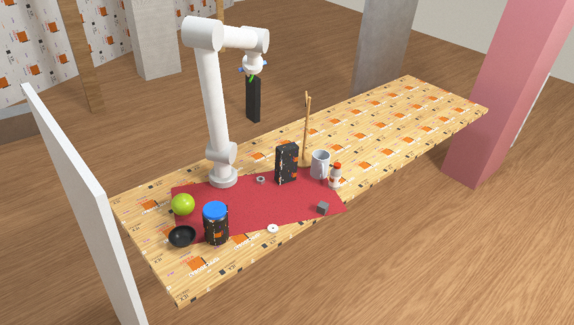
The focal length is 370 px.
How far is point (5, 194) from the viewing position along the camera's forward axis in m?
2.33

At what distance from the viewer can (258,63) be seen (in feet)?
4.94

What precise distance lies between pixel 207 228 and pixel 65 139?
0.51 meters

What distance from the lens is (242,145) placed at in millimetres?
1712

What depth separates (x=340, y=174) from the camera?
145.2 centimetres

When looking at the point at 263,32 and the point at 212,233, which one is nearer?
the point at 212,233

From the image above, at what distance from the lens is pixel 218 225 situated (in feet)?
3.87

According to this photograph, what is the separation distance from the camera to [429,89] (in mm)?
2302

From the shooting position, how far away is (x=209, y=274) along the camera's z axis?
45.42 inches

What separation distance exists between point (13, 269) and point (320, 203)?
5.504 ft

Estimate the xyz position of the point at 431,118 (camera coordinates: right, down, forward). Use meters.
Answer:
(0.784, -0.237, 2.008)

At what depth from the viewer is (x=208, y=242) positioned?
1.23 meters

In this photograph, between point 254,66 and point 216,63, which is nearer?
point 216,63

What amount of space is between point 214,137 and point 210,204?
10.14 inches

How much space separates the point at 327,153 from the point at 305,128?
13.7 cm

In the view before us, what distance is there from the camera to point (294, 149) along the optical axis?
142.6 cm

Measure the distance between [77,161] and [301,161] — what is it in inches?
38.40

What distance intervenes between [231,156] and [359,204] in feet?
4.24

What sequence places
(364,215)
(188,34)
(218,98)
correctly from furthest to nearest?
(364,215) → (218,98) → (188,34)

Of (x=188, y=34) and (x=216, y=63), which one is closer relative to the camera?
(x=188, y=34)

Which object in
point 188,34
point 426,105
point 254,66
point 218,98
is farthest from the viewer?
point 426,105

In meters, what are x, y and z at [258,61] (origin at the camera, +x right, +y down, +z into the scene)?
(-0.116, -0.406, 1.494)

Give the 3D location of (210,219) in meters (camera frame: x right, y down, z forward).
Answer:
(-0.241, 0.180, 1.163)
